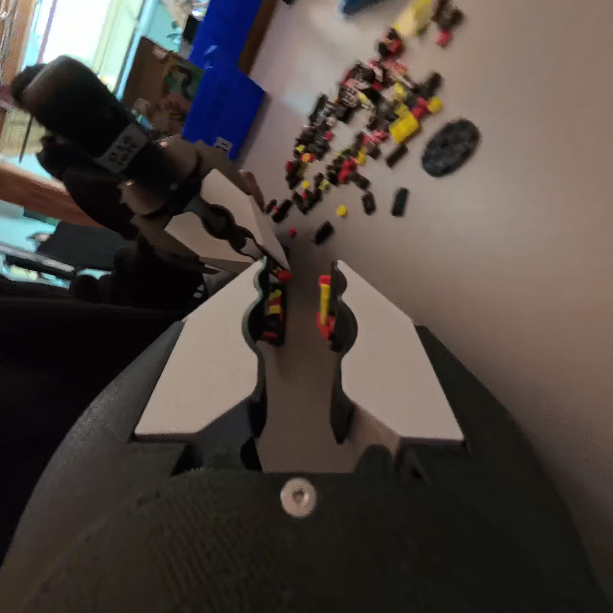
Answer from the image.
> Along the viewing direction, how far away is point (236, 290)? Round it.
Somewhere near 11 cm.
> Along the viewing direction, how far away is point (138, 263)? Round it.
Somewhere near 37 cm.
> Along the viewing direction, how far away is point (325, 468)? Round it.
Somewhere near 18 cm.
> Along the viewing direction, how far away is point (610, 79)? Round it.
Somewhere near 11 cm.
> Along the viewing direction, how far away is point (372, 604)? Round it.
Somewhere near 4 cm.
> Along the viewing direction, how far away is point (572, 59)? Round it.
Somewhere near 13 cm.
